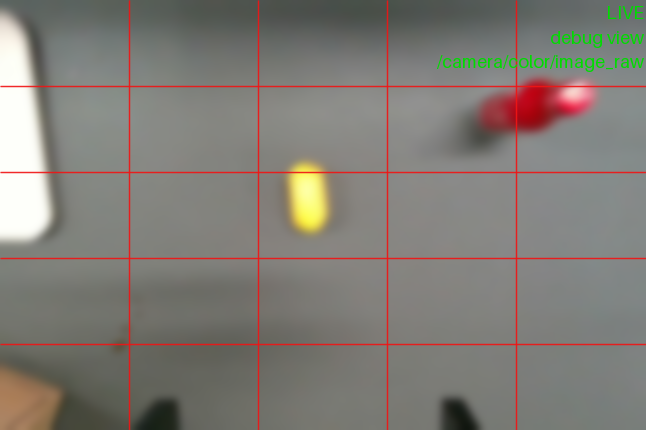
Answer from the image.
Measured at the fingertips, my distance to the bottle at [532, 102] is 38.4 centimeters.
